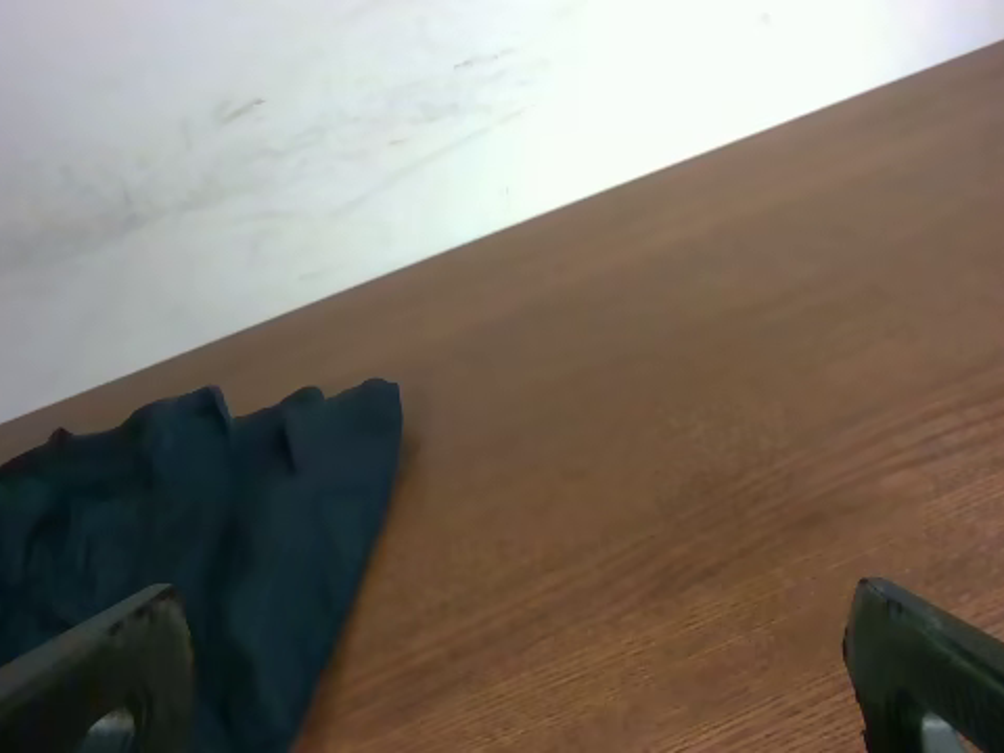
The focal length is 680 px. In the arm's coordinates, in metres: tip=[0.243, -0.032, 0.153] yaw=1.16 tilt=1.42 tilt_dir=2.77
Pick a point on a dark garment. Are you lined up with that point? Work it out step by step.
Dark garment: at (220, 505)
Spot straight below the gripper: below the image
Error right in the image ≈ -0.182 m
Error up in the image ≈ 0.174 m
Image right, in the arm's axes = (cos(yaw), sin(yaw)) = (cos(1.16), sin(1.16)) = (0.399, 0.917)
Image up, in the arm's axes = (-sin(yaw), cos(yaw)) = (-0.917, 0.399)
Move = error right × image right + error up × image up = -0.182 × (0.399, 0.917) + 0.174 × (-0.917, 0.399) = (-0.232, -0.097) m
Goal = tip + move = (0.243, -0.032) + (-0.232, -0.097) = (0.011, -0.129) m
Length of the move = √((-0.232)² + (-0.097)²) = 0.251 m
Lined up (within 0.02 m)? 0.251 ≥ 0.02, so no
